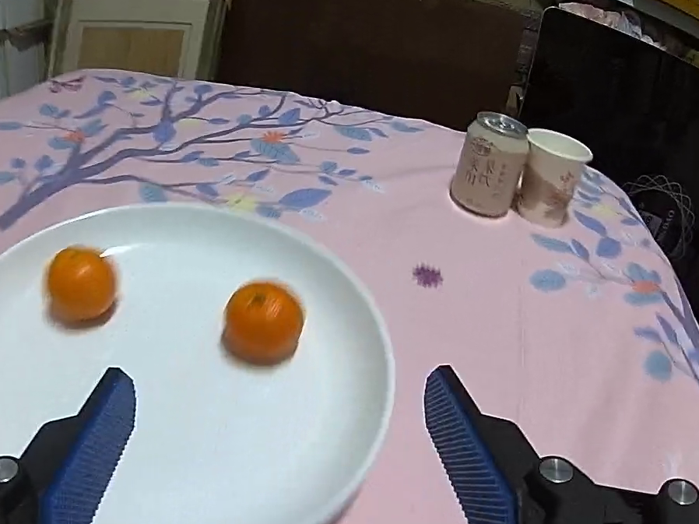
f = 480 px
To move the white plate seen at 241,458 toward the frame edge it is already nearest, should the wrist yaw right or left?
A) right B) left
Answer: A)
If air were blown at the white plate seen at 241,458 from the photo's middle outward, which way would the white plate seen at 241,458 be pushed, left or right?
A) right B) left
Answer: B)
